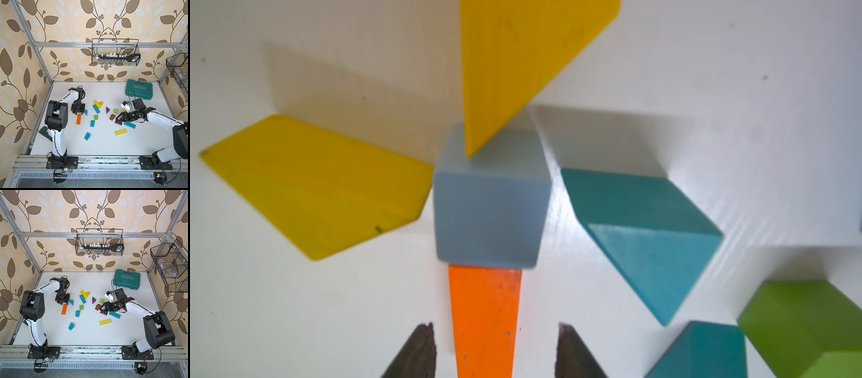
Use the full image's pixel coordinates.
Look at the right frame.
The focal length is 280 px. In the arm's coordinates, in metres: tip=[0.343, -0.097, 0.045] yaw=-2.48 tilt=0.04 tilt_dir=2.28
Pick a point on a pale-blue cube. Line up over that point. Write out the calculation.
Pale-blue cube: at (489, 212)
Spot straight below the gripper: (495, 291)
Offset right in the image ≈ -0.002 m
Offset up in the image ≈ 0.050 m
Image right, in the arm's axes = (cos(yaw), sin(yaw)) = (cos(-2.48), sin(-2.48)) = (-0.789, -0.614)
Image up, in the arm's axes = (-sin(yaw), cos(yaw)) = (0.614, -0.789)
Move = offset right × image right + offset up × image up = -0.002 × (-0.789, -0.614) + 0.050 × (0.614, -0.789) = (0.032, -0.038) m
Goal = tip + move = (0.343, -0.097) + (0.032, -0.038) = (0.375, -0.135) m
Distance to move = √(0.032² + (-0.038)²) = 0.050 m
Lined up to begin with (within 0.02 m)? 0.050 ≥ 0.02, so no
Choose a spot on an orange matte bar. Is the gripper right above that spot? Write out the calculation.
Orange matte bar: at (485, 323)
Spot straight below the gripper: (495, 291)
Offset right in the image ≈ -0.005 m
Offset up in the image ≈ -0.019 m
Image right, in the arm's axes = (cos(yaw), sin(yaw)) = (cos(-2.48), sin(-2.48)) = (-0.789, -0.614)
Image up, in the arm's axes = (-sin(yaw), cos(yaw)) = (0.614, -0.789)
Move = offset right × image right + offset up × image up = -0.005 × (-0.789, -0.614) + (-0.019) × (0.614, -0.789) = (-0.008, 0.018) m
Goal = tip + move = (0.343, -0.097) + (-0.008, 0.018) = (0.335, -0.079) m
Distance to move = √((-0.008)² + 0.018²) = 0.01970 m
Lined up (within 0.02 m)? 0.01970 < 0.02, so yes
